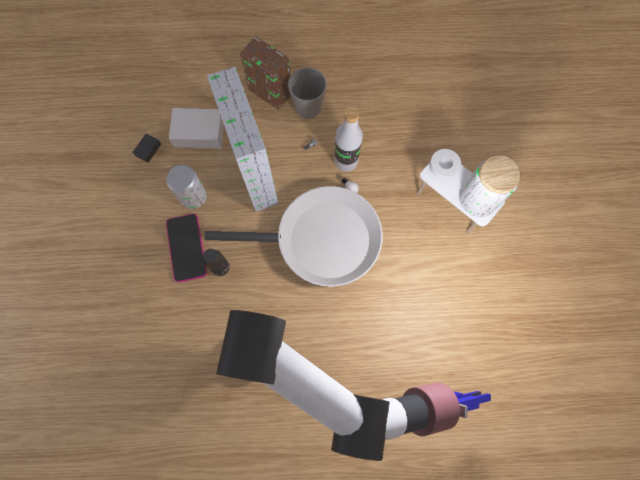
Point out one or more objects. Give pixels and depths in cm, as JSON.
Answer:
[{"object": "jar", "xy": [490, 185], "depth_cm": 97.1}, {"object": "pan", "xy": [323, 236], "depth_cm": 120.0}]

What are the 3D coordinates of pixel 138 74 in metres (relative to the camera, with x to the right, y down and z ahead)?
(-0.477, -0.435, 1.325)

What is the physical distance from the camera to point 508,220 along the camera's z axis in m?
1.215

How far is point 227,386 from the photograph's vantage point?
1.111 meters

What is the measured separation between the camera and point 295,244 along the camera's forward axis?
47.05 inches

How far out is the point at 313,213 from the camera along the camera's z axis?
3.989 feet

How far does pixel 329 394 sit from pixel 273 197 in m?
0.573

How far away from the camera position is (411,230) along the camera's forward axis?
3.965 feet

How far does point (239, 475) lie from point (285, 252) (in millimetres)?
486

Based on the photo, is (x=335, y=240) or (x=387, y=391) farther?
(x=335, y=240)

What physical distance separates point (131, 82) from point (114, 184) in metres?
0.286

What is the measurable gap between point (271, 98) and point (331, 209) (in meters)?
0.321

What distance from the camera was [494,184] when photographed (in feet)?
3.188

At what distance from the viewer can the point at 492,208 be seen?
105.5cm

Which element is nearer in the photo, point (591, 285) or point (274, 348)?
point (274, 348)

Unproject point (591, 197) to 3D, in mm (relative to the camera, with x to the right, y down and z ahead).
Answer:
(664, -104, 1231)

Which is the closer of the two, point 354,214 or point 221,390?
point 221,390

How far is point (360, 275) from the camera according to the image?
1.134 metres
